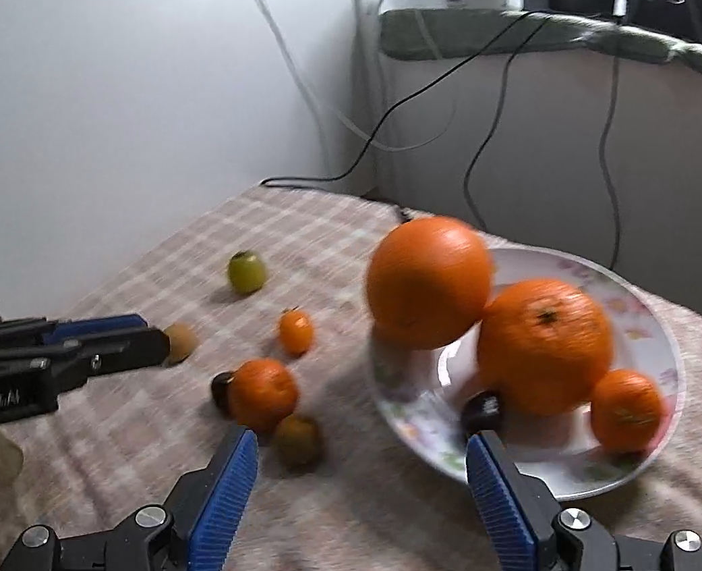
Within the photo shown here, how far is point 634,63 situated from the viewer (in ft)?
1.188

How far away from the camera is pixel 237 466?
0.314 feet

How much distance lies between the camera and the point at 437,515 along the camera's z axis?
16.9cm

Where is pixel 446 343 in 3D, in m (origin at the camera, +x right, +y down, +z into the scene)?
(0.047, 0.028, 0.199)

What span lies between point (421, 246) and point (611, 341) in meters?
0.106

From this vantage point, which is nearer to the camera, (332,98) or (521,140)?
(521,140)

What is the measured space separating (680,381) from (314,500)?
20.1 centimetres

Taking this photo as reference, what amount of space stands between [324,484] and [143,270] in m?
0.307

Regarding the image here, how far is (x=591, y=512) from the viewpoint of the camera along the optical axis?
15.2 centimetres

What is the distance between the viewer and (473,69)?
513mm

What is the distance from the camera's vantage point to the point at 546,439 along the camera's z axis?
18.3 cm

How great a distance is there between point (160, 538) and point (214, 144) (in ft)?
1.627

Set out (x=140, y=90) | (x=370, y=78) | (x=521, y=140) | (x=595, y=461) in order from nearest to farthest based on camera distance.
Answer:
(x=595, y=461), (x=140, y=90), (x=521, y=140), (x=370, y=78)

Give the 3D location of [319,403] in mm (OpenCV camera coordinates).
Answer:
(-18, 68, 235)

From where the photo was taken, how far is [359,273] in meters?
0.333

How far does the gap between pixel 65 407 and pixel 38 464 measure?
0.170ft

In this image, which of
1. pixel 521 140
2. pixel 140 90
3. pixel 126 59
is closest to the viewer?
pixel 126 59

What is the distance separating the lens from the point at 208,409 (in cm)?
23.9

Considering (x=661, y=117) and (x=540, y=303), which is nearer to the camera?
(x=540, y=303)

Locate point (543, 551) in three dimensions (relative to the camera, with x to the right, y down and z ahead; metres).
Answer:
(0.037, 0.049, 0.060)

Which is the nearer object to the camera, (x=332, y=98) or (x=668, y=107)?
(x=668, y=107)

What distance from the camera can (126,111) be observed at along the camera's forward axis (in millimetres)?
378

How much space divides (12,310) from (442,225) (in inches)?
16.79
